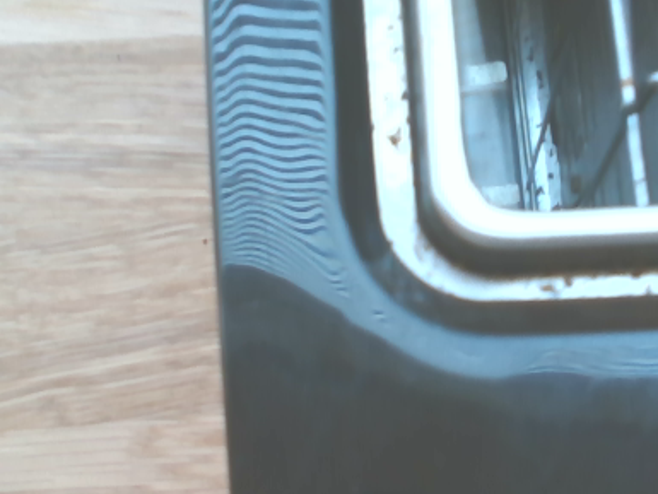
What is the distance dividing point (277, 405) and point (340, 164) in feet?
0.09

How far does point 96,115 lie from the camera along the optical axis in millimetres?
279

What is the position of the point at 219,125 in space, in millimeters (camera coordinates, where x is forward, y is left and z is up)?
(111, 12, 13)

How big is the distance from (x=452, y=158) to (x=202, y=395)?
0.532 ft

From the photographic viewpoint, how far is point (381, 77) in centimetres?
11.5

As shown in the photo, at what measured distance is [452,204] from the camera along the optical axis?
0.355 feet

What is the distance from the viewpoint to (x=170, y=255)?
0.27m

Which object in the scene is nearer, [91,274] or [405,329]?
[405,329]

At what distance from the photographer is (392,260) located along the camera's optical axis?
0.355 feet

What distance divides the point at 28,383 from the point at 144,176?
60 millimetres

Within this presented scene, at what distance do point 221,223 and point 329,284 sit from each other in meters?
0.01

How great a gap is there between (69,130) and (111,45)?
27 mm

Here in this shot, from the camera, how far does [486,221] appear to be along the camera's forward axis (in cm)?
10.7

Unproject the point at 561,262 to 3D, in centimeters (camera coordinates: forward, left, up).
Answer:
(10.8, -2.4, -0.2)

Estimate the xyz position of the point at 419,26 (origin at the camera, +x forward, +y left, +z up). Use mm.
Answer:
(116, -10, 25)

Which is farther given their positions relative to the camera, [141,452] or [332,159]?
[141,452]

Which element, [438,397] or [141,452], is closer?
[438,397]

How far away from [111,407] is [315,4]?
0.544 feet

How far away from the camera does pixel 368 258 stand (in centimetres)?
10.8

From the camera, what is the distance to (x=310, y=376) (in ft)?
0.34

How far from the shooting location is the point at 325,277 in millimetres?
106
